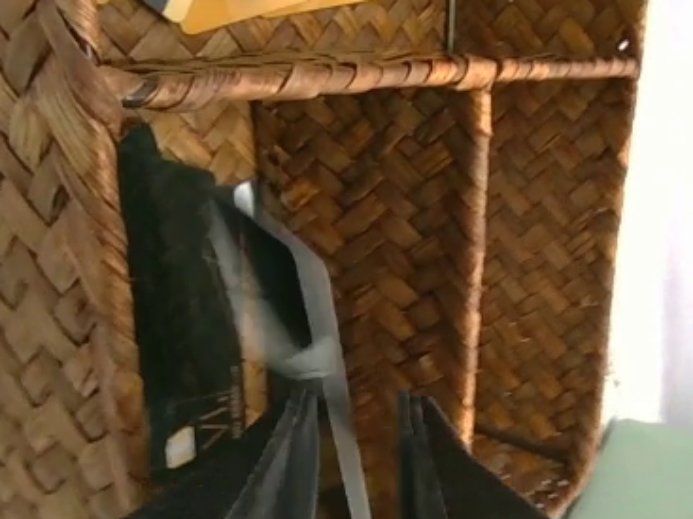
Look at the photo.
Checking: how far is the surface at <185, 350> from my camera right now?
roughly 8.4 inches
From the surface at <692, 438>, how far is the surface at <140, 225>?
roughly 16.7 inches
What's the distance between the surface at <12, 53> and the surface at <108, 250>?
roughly 1.2 inches
